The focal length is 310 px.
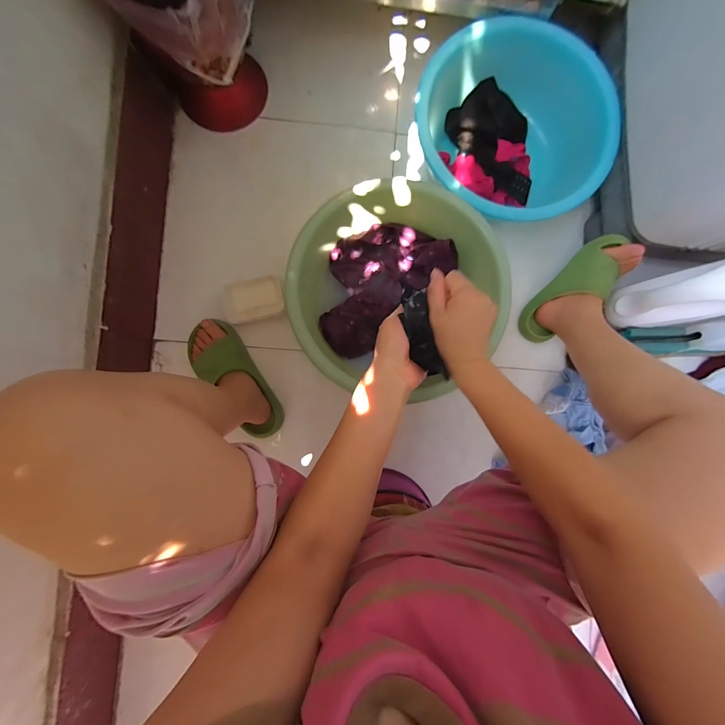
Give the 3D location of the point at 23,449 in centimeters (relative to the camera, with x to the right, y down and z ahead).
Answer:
(-20.8, 5.3, 19.2)

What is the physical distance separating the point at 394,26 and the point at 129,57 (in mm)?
554

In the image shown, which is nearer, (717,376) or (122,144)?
(122,144)

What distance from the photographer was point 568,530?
28.9 centimetres

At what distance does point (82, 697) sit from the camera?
53.3cm

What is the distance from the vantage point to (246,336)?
671 mm

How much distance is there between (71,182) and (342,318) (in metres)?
0.474

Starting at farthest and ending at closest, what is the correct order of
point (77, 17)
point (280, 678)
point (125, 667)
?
point (125, 667), point (77, 17), point (280, 678)

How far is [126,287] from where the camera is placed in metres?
0.574

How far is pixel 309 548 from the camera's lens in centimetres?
29.3

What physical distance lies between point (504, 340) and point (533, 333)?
0.211 feet

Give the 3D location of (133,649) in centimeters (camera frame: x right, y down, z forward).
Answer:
(-46.1, 57.8, 63.2)

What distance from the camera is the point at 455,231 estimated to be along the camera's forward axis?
23.64 inches

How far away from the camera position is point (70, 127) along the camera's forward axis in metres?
0.484

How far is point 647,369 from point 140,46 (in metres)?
0.988

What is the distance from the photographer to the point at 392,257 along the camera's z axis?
25.63 inches

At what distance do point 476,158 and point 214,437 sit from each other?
2.326ft

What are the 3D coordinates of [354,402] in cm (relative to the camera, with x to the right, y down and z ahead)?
(-0.9, 4.6, 35.9)

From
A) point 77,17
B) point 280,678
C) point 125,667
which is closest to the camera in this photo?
point 280,678

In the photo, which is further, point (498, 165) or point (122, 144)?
point (498, 165)

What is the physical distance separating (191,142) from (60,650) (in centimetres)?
93.6

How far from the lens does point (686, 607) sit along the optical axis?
0.217m

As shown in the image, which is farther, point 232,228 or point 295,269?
point 232,228
